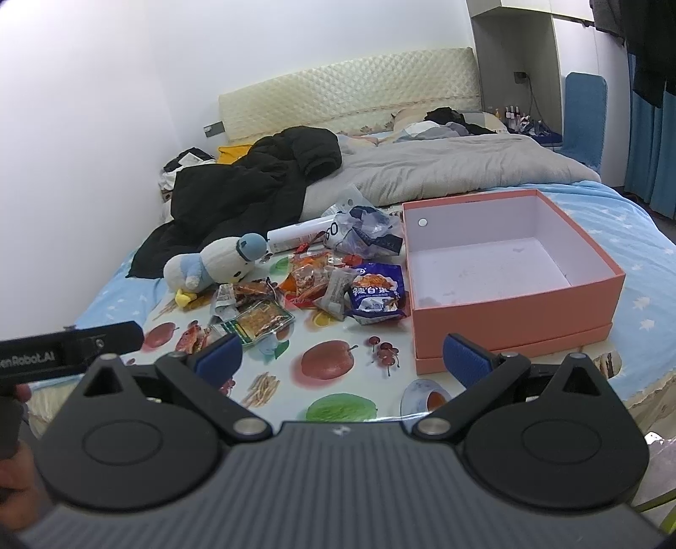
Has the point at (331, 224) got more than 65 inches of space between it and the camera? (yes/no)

no

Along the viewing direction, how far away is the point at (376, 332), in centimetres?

approximately 50.1 centimetres

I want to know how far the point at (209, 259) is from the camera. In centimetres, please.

approximately 66.3 centimetres

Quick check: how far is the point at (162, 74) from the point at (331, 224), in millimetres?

approximately 2214 millimetres

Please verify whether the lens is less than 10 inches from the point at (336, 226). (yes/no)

no

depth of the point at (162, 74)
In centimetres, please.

approximately 181.8 centimetres

